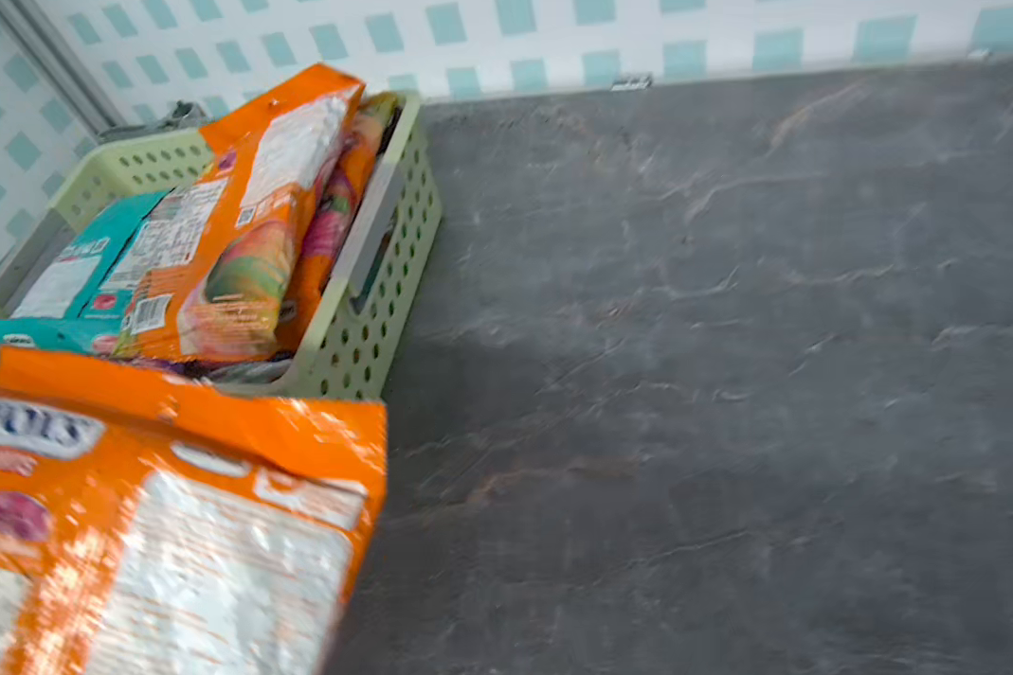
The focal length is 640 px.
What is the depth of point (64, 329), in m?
0.392
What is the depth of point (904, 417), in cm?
26.8
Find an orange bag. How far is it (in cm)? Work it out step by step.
Pixel: (226, 256)
Edge pixels: (192, 359), (285, 82)
Size in pixels = √((285 − 192)² + (359 − 82)²) = 292 px
Physical size ≈ 16.7 cm
Distance from the camera = focal length × physical size / size in pixels = 640 × 16.7 / 292 = 36.6 cm
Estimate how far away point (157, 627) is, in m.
0.168
